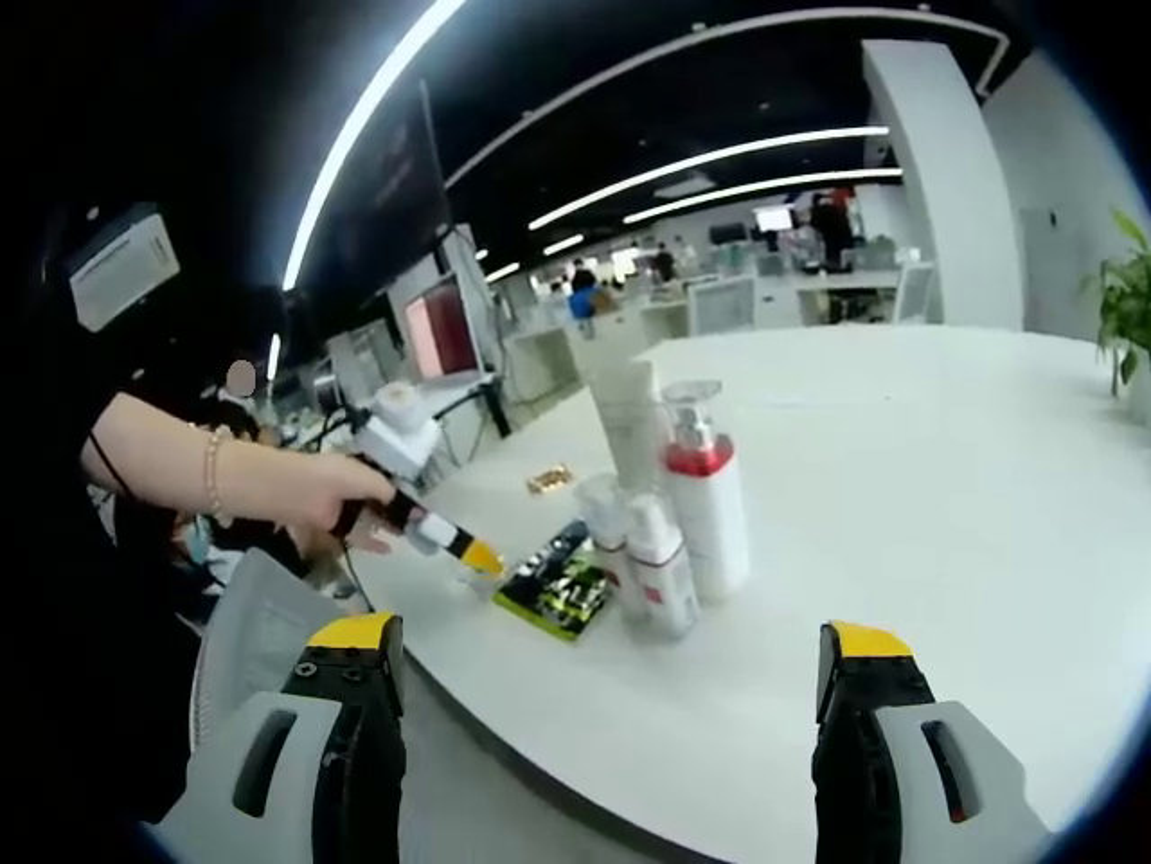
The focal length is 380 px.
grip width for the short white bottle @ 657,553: 3.5cm
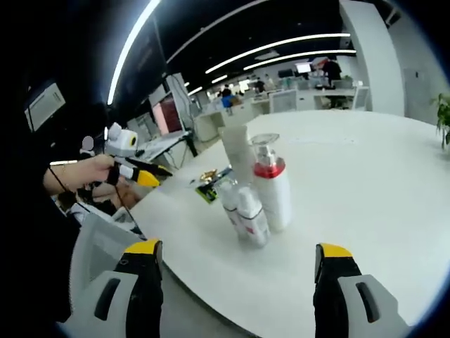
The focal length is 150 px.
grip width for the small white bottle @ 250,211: 3.4cm
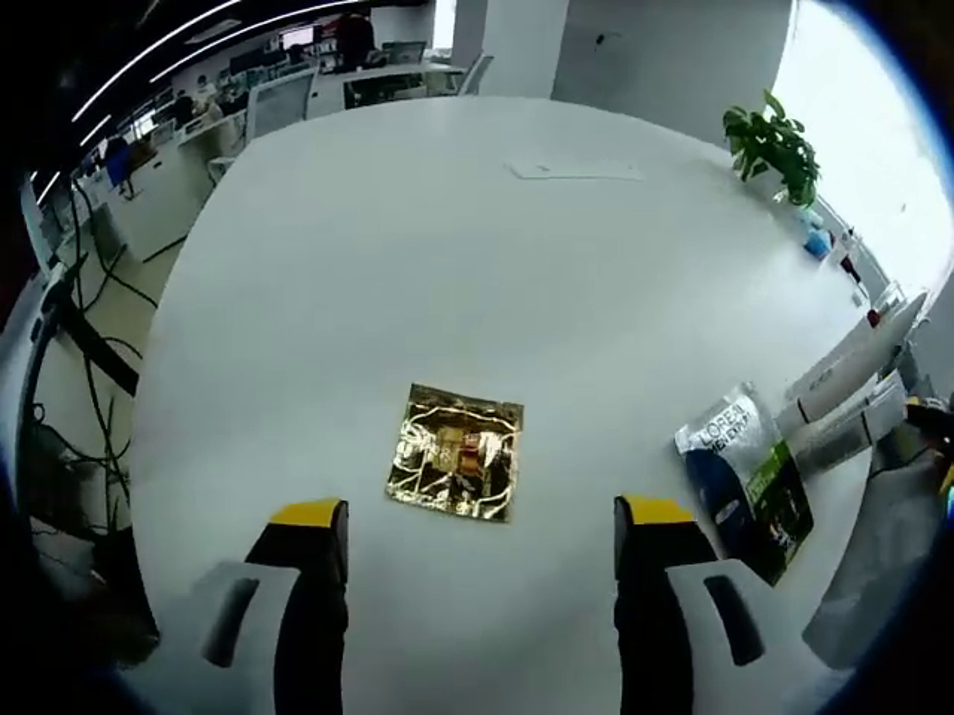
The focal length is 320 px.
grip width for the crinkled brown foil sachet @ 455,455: 6.4cm
